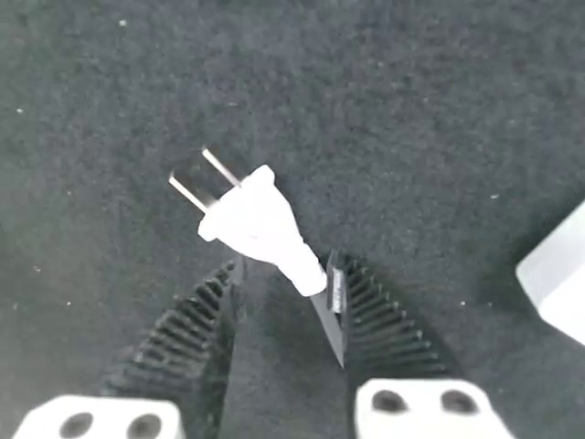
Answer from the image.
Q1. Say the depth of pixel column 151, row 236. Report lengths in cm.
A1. 13 cm.

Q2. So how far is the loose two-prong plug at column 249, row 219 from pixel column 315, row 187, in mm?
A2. I'd say 20 mm.

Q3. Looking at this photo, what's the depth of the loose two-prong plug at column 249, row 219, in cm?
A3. Estimated at 11 cm.

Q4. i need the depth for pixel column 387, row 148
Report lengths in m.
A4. 0.10 m or so.

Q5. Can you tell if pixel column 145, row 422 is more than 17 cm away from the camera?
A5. Nope

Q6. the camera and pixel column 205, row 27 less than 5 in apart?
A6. Yep

